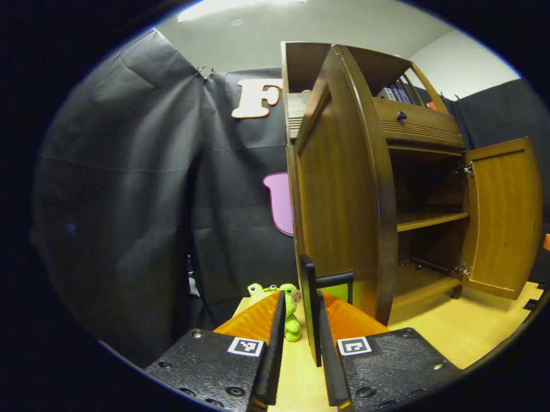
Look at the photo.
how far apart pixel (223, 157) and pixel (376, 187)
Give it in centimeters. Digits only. 75.3
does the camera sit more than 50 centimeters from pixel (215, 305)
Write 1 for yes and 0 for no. 1
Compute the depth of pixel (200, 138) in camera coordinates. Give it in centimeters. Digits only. 67.1
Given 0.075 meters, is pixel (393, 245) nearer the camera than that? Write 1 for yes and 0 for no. 0
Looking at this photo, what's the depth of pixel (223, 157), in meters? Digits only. 0.763
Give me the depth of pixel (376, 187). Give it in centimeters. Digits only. 11.1
